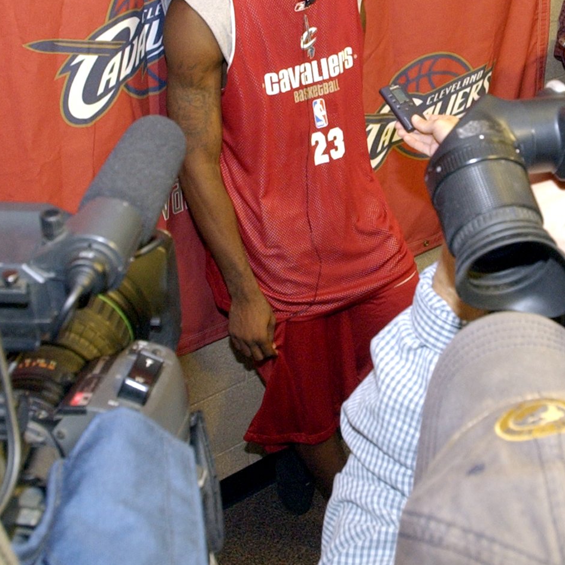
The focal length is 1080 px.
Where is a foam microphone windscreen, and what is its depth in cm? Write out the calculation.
Position in the image: (141, 169)
Edge pixels: (125, 201), (167, 118)
Apparent size = √((167 − 125)² + (201 − 118)²) = 93 px
Physical size ≈ 7.1 cm
Depth = focal length × physical size / apparent size = 1080 × 7.1 / 93 = 82.5 cm
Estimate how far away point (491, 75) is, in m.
2.047
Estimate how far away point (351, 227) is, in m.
1.720
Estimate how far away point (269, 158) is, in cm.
162.3
